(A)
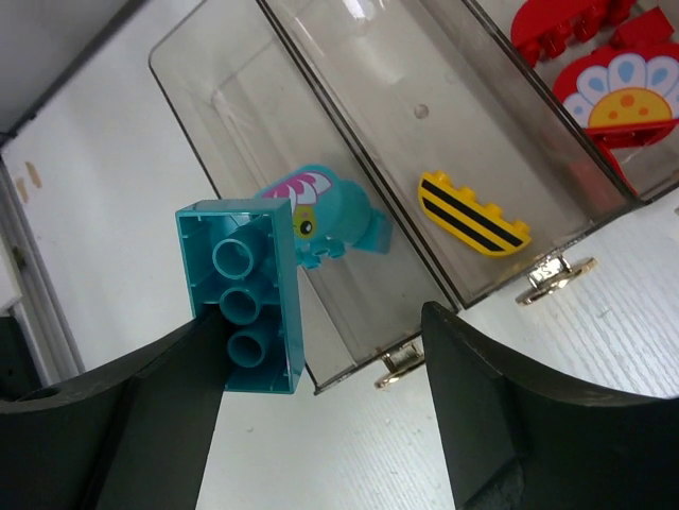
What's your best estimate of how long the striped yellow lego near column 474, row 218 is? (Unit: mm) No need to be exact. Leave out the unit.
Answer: 60
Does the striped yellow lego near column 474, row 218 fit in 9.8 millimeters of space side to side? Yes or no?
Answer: No.
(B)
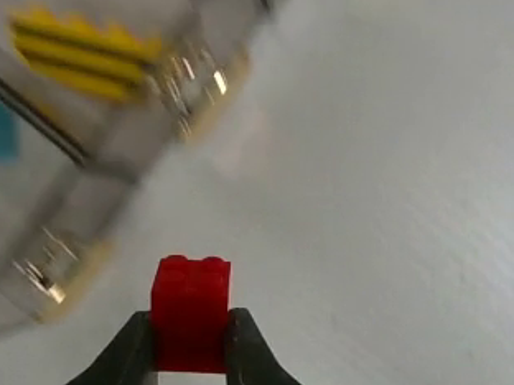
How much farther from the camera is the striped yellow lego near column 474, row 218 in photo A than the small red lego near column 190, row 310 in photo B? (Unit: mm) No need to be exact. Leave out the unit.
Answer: 72
